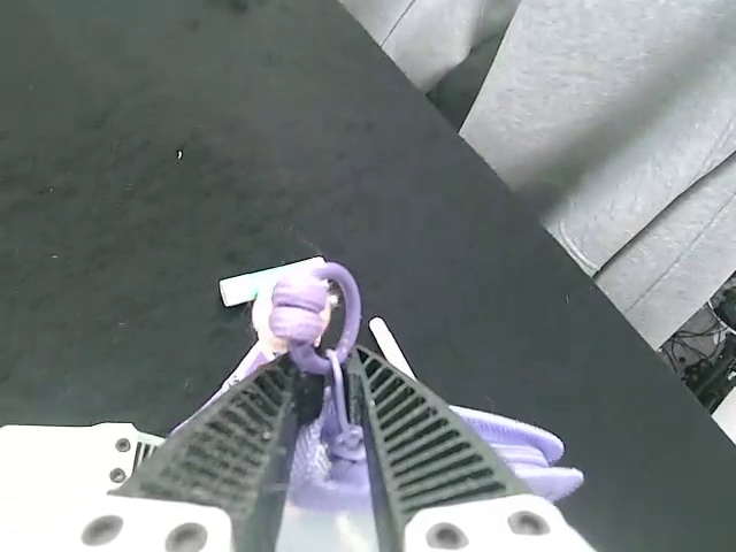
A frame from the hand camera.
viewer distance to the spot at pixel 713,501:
42.1 cm.
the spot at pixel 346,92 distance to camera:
55.0 cm.
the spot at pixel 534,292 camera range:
47.7 cm.
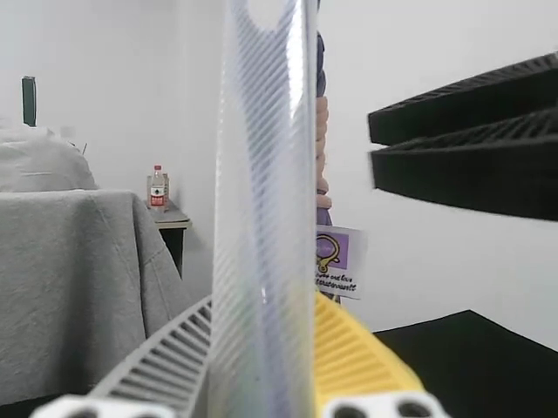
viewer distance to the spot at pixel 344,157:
124.0 cm.
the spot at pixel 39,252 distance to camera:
51.8 cm.
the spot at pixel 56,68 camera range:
194.1 cm.
